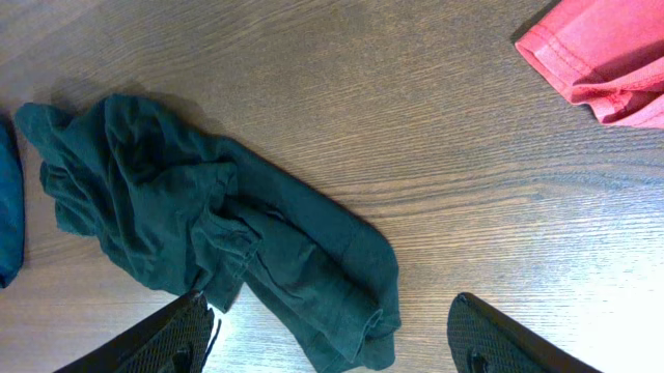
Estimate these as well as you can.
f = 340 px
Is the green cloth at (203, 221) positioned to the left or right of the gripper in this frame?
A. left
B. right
A
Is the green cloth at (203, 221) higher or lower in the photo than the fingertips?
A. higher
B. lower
A
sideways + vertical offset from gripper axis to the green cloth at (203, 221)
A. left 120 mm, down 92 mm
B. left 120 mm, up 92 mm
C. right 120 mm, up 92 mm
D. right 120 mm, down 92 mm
A
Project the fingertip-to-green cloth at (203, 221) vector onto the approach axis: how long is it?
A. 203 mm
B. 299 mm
A
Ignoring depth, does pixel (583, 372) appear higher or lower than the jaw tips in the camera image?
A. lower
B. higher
A
